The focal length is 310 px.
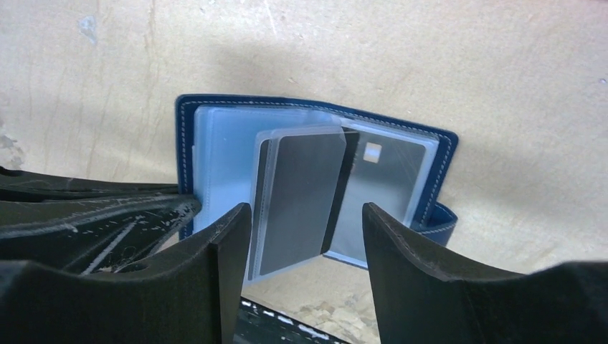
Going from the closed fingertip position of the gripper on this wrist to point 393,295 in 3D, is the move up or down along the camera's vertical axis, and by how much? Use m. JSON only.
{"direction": "down", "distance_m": 0.021}

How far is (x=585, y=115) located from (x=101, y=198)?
233 mm

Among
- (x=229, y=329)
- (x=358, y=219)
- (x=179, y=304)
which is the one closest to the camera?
(x=179, y=304)

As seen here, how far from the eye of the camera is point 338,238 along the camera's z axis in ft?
0.684

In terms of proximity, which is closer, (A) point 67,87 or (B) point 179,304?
(B) point 179,304

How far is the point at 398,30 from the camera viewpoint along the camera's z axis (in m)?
0.158

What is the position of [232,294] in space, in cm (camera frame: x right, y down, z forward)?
(-2.8, 4.2, 11.1)

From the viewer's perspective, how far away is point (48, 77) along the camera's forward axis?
23.5 centimetres

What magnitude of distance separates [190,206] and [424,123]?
0.137m

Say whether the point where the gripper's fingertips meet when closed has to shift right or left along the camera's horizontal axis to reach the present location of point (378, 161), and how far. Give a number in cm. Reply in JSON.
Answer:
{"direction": "right", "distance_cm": 4.1}

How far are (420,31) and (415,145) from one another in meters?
0.059

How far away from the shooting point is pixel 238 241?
12.1 cm

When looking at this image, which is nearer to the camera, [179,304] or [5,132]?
[179,304]

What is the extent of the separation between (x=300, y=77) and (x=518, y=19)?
11.0 centimetres

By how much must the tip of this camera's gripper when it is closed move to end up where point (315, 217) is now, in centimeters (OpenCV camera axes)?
(0.5, 1.0, 4.5)

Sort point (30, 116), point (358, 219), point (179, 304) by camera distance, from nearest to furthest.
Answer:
point (179, 304) → point (358, 219) → point (30, 116)

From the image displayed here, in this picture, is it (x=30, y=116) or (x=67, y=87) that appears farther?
(x=30, y=116)

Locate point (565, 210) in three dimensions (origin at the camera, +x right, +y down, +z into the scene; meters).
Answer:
(0.138, 0.018, 0.167)

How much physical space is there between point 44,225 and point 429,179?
0.182 m

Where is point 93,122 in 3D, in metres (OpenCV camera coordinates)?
(-0.168, -0.042, 0.239)

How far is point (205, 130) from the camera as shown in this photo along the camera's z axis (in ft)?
0.523

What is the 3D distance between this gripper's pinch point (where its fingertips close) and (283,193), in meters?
0.024

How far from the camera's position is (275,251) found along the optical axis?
0.185 m

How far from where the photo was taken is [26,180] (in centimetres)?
13.2

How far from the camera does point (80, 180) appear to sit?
147mm

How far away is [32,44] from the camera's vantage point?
0.228m

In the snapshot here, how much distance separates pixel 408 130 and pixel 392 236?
92mm
